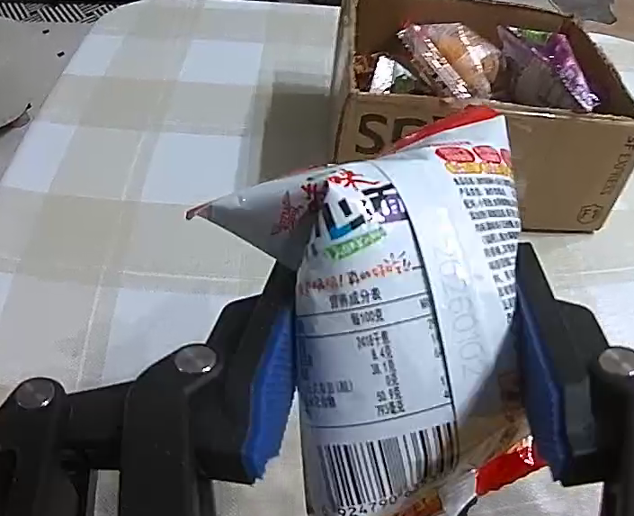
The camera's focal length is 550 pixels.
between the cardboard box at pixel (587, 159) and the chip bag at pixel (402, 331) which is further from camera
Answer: cardboard box
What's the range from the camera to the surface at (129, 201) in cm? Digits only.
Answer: 40.6
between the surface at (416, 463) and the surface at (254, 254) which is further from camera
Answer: surface at (254, 254)
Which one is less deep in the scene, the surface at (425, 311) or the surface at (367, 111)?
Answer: surface at (425, 311)
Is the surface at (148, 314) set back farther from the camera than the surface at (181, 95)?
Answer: No
